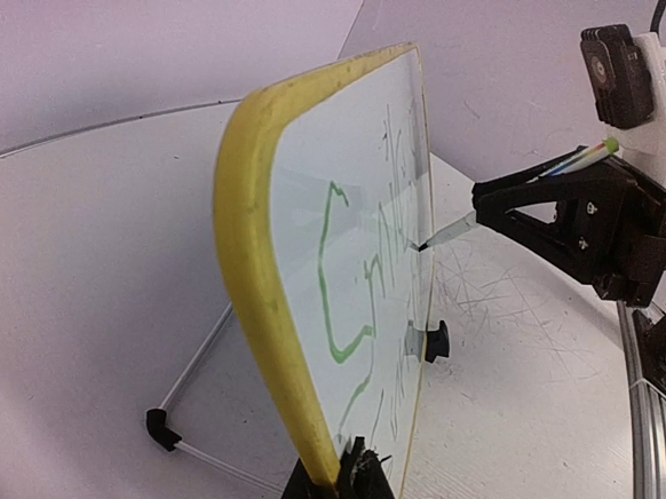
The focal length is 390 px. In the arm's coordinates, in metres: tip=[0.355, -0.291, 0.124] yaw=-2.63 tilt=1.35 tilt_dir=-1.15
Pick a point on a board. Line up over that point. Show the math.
Board: at (323, 220)
Where the gripper would land: (341, 465)
Error right in the picture ≈ -0.023 m
Error up in the picture ≈ 0.026 m
Picture right, in the arm's axes = (cos(yaw), sin(yaw)) = (cos(-2.63), sin(-2.63)) = (-0.872, -0.490)
Picture up, in the arm's axes = (-sin(yaw), cos(yaw)) = (0.490, -0.872)
Move = error right * picture right + error up * picture up = -0.023 * (-0.872, -0.490) + 0.026 * (0.490, -0.872) = (0.033, -0.011) m
Target = tip + move = (0.355, -0.291) + (0.033, -0.011) = (0.388, -0.302) m
Distance to move = sqrt(0.033^2 + (-0.011)^2) = 0.035 m
Lined up to begin with (within 0.02 m)? 0.035 >= 0.02, so no
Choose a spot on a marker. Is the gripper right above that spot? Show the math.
Marker: at (580, 160)
Where the gripper would land: (341, 465)
Error right in the picture ≈ 0.114 m
Error up in the picture ≈ 0.140 m
Picture right, in the arm's axes = (cos(yaw), sin(yaw)) = (cos(-2.63), sin(-2.63)) = (-0.872, -0.490)
Picture up, in the arm's axes = (-sin(yaw), cos(yaw)) = (0.490, -0.872)
Move = error right * picture right + error up * picture up = 0.114 * (-0.872, -0.490) + 0.140 * (0.490, -0.872) = (-0.031, -0.178) m
Target = tip + move = (0.355, -0.291) + (-0.031, -0.178) = (0.324, -0.469) m
Distance to move = sqrt((-0.031)^2 + (-0.178)^2) = 0.181 m
Lined up (within 0.02 m)? 0.181 >= 0.02, so no
